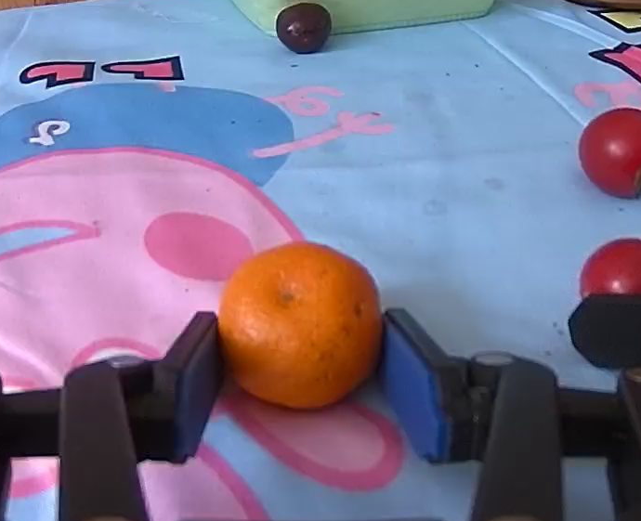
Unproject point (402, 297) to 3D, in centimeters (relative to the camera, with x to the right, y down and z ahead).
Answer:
(2.1, 1.0, 18.1)

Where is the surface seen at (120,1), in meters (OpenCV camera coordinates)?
(-0.120, -0.152, 0.379)

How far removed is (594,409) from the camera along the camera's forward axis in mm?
97

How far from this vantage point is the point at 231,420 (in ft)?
0.495

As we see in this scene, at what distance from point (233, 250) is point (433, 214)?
2.40 inches

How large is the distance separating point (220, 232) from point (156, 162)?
0.158 feet

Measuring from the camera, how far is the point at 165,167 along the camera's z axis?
0.231 metres

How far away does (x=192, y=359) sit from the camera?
0.124m

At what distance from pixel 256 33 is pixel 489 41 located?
0.377 feet

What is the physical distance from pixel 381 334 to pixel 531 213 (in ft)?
0.270

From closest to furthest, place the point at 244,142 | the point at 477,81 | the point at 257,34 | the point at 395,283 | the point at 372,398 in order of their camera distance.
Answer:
the point at 372,398 < the point at 395,283 < the point at 244,142 < the point at 477,81 < the point at 257,34

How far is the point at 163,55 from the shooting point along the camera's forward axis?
0.311 m

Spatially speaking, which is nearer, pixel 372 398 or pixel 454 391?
pixel 454 391

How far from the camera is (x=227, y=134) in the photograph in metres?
0.249

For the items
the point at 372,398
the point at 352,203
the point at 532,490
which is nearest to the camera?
the point at 532,490

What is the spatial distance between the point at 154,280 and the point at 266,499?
7.5 centimetres

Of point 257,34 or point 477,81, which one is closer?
point 477,81

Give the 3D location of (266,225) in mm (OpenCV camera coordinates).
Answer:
(-16, -10, 206)

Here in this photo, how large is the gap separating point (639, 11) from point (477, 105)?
7.02 inches

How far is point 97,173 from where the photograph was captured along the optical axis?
228 mm

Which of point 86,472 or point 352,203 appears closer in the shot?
point 86,472

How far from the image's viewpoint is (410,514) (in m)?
0.133

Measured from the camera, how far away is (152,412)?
10.7 cm
